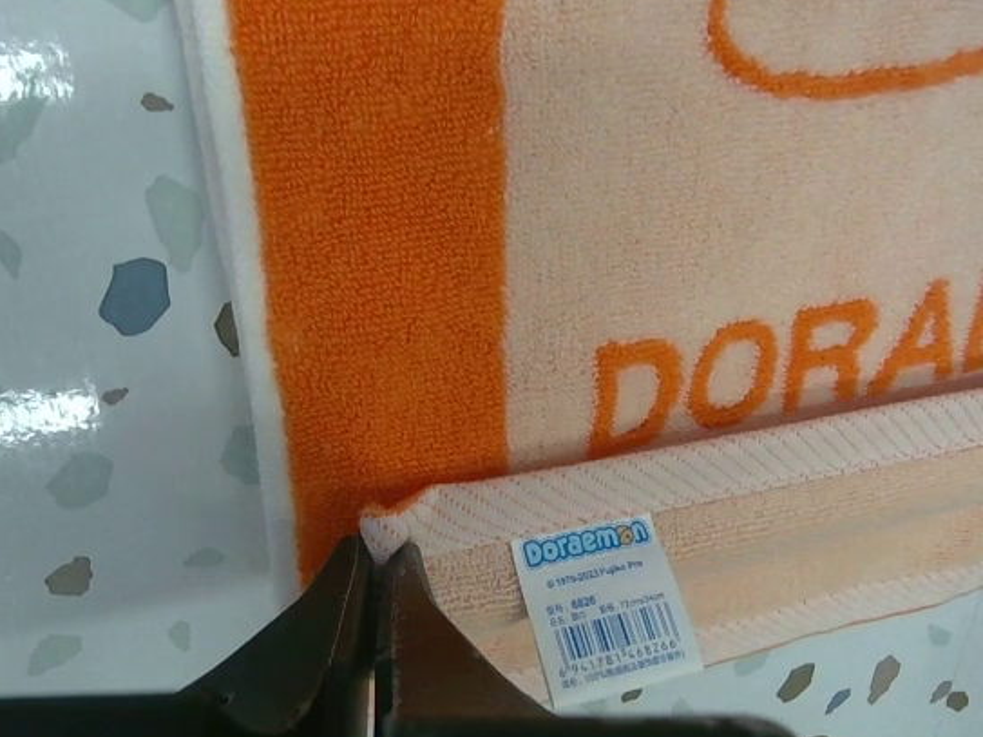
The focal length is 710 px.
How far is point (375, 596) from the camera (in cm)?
11.7
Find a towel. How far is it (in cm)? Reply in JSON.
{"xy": [534, 232], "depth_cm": 15.0}
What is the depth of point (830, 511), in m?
0.194
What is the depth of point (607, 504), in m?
0.166
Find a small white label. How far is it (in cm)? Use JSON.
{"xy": [598, 585], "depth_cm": 16.0}
